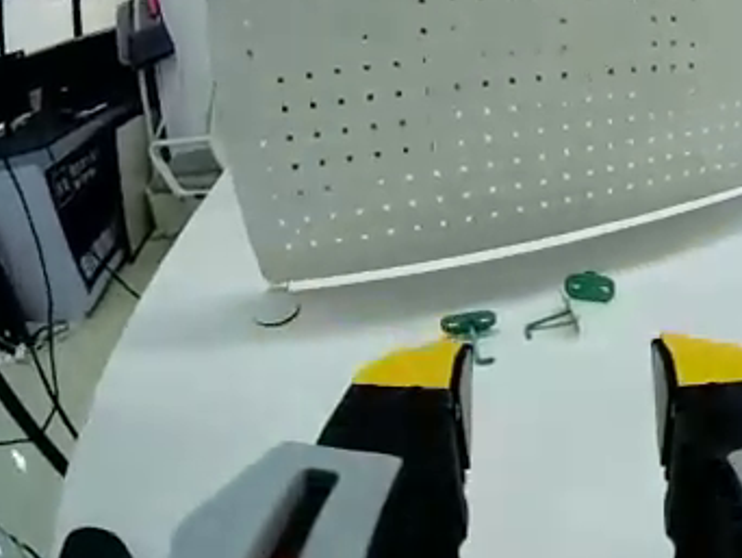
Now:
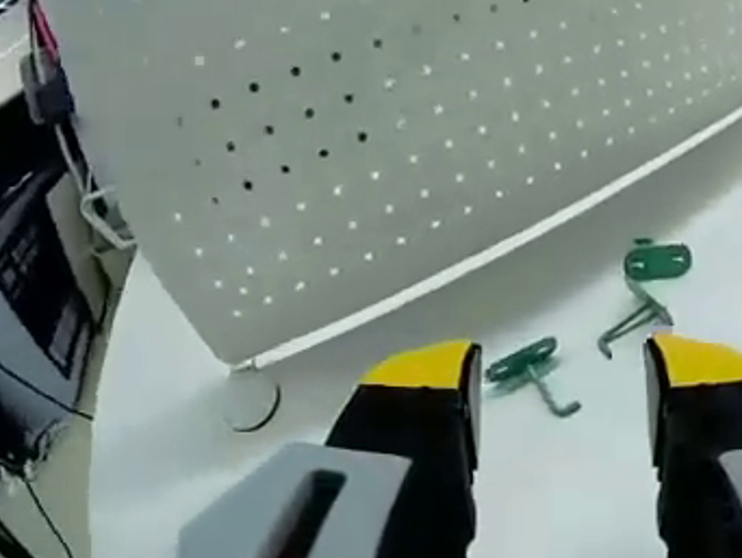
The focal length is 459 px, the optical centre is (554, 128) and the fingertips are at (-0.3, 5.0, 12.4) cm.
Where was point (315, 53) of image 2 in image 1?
[382, 88]
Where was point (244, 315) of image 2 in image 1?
[293, 249]
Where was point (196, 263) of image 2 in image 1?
[270, 204]
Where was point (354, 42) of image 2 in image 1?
[410, 86]
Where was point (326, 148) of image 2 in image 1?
[379, 151]
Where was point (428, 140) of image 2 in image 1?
[449, 162]
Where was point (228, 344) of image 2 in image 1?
[275, 266]
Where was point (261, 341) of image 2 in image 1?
[298, 272]
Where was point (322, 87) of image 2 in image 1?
[383, 111]
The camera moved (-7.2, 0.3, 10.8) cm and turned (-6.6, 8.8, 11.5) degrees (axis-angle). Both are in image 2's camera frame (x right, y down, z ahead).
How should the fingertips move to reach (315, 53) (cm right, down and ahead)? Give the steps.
Match in image 1: (382, 88)
Lens distortion: too large to triangulate
Depth ≈ 23.0 cm
Right of the camera ≈ -13.4 cm
Down from the camera ≈ -4.2 cm
Offset = (right, down, depth) − fingertips = (-13.4, -4.2, 23.0) − (-0.3, 5.0, 12.4) = (-13.1, -9.2, 10.6) cm
Is that point where the fingertips would close? no
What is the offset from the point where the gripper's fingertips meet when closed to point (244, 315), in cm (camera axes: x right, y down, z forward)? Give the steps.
Match in image 1: (293, 249)
Lens distortion: too large to triangulate
Depth ≈ 23.2 cm
Right of the camera ≈ -20.4 cm
Down from the camera ≈ 12.3 cm
Offset = (right, down, depth) − fingertips = (-20.4, 12.3, 23.2) − (-0.3, 5.0, 12.4) = (-20.1, 7.3, 10.8) cm
Is that point where the fingertips would close? no
